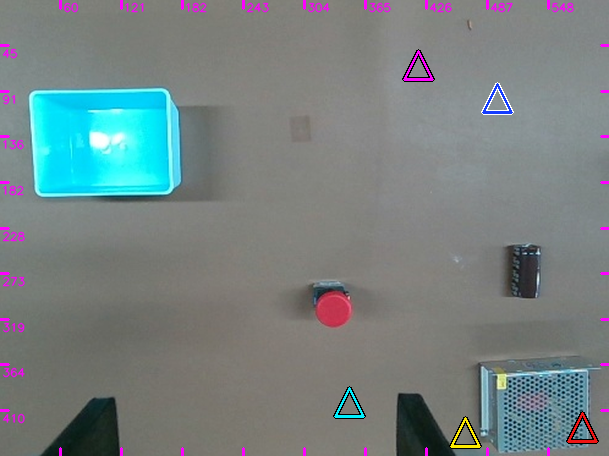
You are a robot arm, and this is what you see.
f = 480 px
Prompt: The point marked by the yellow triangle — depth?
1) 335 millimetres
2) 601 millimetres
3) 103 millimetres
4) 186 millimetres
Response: 2) 601 millimetres

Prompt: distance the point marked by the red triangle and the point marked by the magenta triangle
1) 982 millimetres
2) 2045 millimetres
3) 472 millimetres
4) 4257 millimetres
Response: 3) 472 millimetres

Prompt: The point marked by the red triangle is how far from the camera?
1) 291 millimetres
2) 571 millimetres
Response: 2) 571 millimetres

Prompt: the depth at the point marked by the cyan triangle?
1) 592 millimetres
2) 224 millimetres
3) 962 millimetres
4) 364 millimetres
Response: 1) 592 millimetres

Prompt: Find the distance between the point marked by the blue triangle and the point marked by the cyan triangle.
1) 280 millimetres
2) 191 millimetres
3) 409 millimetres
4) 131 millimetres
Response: 3) 409 millimetres

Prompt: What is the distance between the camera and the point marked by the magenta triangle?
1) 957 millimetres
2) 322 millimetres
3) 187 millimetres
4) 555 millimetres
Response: 4) 555 millimetres

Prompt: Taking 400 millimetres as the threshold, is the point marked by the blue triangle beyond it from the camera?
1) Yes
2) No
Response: 1) Yes

